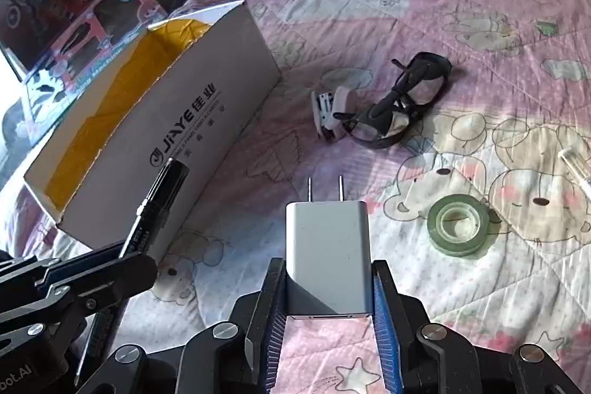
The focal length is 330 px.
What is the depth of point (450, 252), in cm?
22.2
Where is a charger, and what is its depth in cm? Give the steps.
Position in the image: (328, 257)
Edges: (326, 201), (330, 316)
Size in the image = sqrt((330 - 326)**2 + (316 - 201)**2) = 115 px
Physical size ~ 4.1 cm
Depth = focal length * physical size / size in the image = 330 * 4.1 / 115 = 11.8 cm
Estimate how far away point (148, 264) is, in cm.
13.3
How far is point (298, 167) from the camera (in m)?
0.32
